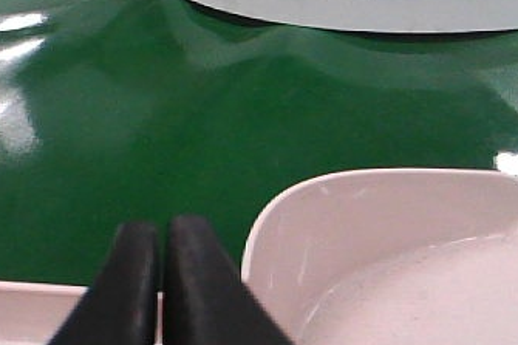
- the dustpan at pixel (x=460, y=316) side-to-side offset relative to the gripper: Right by 5 inches
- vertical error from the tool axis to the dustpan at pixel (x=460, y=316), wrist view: Down by 5 inches
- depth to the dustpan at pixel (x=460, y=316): 12 inches
